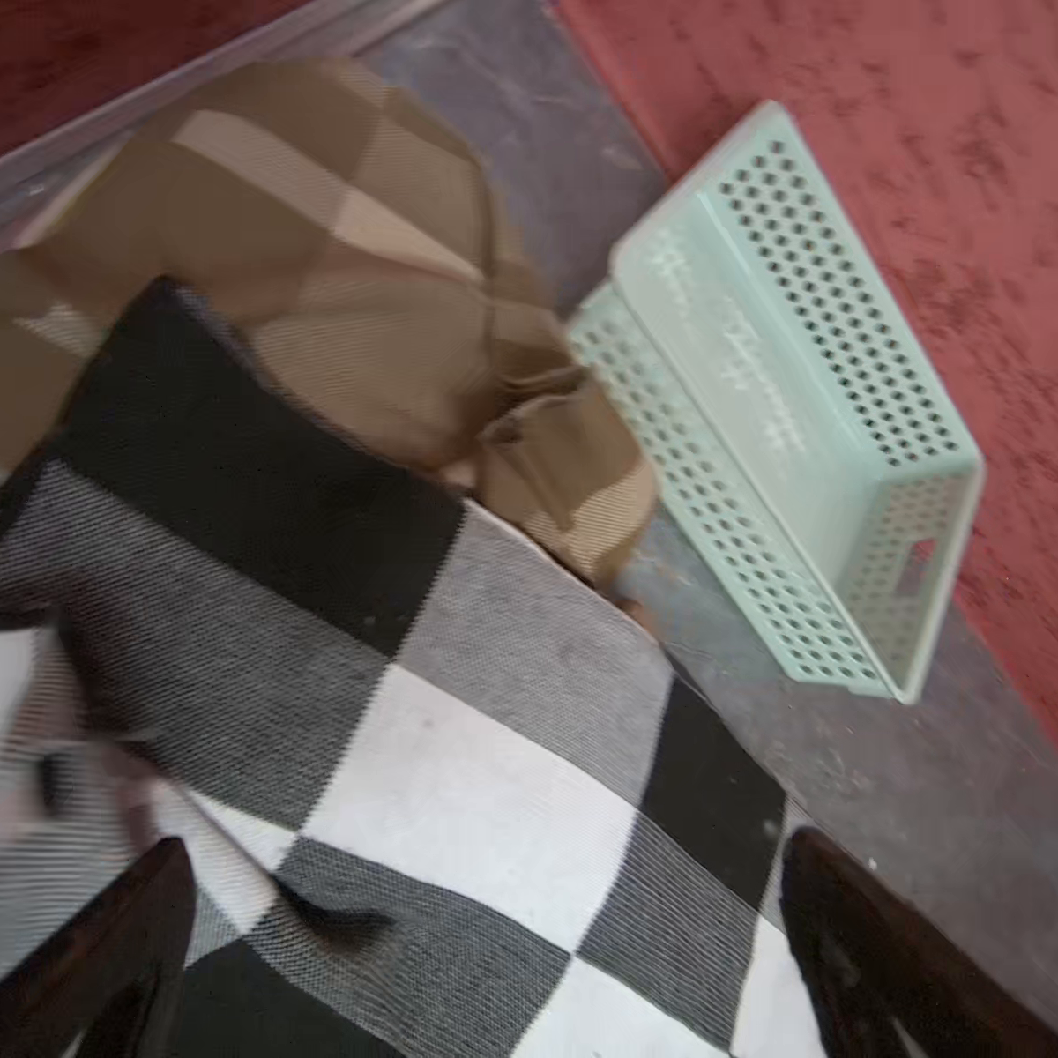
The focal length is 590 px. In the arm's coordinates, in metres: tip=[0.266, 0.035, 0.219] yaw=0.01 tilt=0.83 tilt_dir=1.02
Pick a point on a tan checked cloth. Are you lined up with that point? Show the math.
Tan checked cloth: pixel (293, 192)
Spot straight below the gripper: (273, 734)
Gap right in the picture ≈ -0.002 m
Gap up in the picture ≈ 0.264 m
Picture right, in the arm's axes = (cos(yaw), sin(yaw)) = (cos(0.01), sin(0.01)) = (1.000, 0.010)
Picture up, in the arm's axes = (-sin(yaw), cos(yaw)) = (-0.010, 1.000)
Move = gap right × picture right + gap up × picture up = -0.002 × (1.000, 0.010) + 0.264 × (-0.010, 1.000) = (-0.005, 0.264) m
Target = tip + move = (0.266, 0.035) + (-0.005, 0.264) = (0.261, 0.299) m
Distance to move = √((-0.005)² + 0.264²) = 0.264 m
Lined up (within 0.02 m)? 0.264 ≥ 0.02, so no
